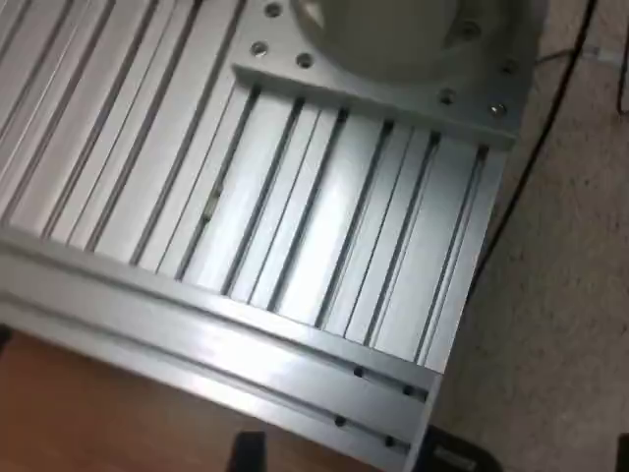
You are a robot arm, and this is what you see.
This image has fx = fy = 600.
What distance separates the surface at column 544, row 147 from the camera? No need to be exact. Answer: 119 cm
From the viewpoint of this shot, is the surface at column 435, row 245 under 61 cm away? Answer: Yes
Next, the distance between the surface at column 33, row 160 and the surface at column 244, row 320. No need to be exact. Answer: 18 cm
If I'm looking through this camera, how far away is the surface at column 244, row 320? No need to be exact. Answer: 35 cm
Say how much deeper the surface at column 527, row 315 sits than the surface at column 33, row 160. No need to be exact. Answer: 71 cm
